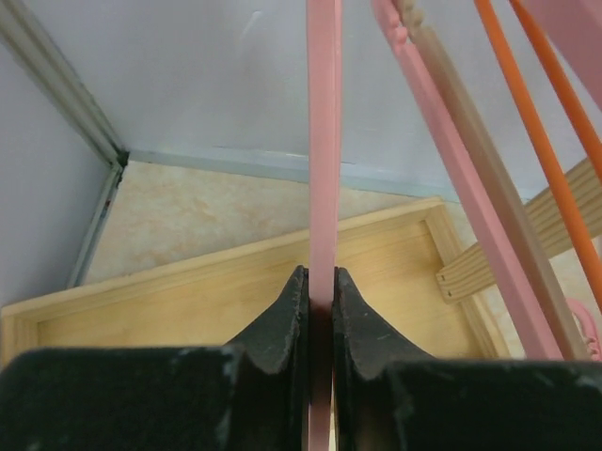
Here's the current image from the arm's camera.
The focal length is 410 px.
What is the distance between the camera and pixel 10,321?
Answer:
In camera coordinates, pixel 10,321 has a depth of 49.1 centimetres.
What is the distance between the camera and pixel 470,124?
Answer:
In camera coordinates, pixel 470,124 has a depth of 17.8 centimetres.
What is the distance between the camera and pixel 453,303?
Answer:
In camera coordinates, pixel 453,303 has a depth of 52.9 centimetres.
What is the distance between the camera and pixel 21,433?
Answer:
In camera coordinates, pixel 21,433 has a depth of 3.1 centimetres.
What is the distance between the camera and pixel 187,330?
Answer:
In camera coordinates, pixel 187,330 has a depth of 52.9 centimetres.
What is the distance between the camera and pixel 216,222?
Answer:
In camera coordinates, pixel 216,222 has a depth of 59.5 centimetres.
